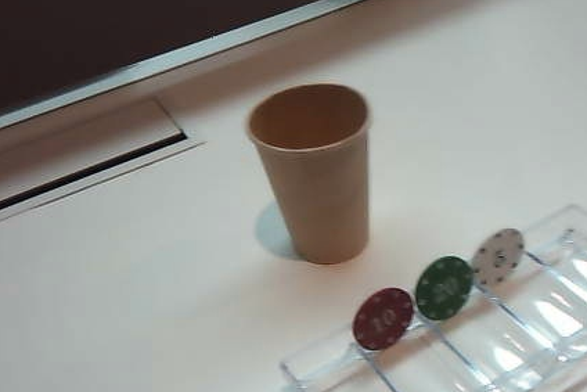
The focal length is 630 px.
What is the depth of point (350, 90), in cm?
37.5
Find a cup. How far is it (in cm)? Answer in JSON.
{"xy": [317, 172], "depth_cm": 34.4}
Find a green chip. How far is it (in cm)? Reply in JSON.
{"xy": [443, 288], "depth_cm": 34.6}
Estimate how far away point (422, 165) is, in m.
0.469
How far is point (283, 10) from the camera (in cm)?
64.6
